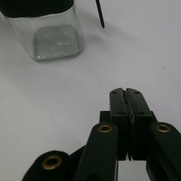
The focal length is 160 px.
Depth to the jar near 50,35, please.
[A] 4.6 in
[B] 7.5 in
B
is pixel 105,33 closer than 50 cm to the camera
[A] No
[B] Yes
B
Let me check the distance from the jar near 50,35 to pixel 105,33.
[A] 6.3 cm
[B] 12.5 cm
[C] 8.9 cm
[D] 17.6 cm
C
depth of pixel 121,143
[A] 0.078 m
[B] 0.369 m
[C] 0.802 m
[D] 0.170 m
A
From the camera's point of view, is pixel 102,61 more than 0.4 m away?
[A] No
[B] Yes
A
